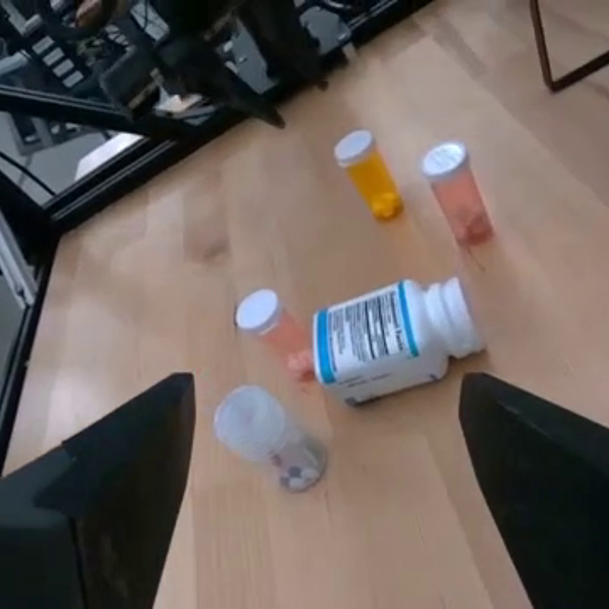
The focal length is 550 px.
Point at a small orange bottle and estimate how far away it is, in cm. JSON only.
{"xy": [356, 151], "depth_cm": 34.6}
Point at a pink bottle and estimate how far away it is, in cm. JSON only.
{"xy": [447, 166], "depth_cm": 29.4}
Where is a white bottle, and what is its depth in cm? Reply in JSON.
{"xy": [389, 335], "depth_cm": 27.4}
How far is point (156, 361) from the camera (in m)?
0.426
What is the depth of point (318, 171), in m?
0.468
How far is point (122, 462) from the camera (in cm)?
6.9
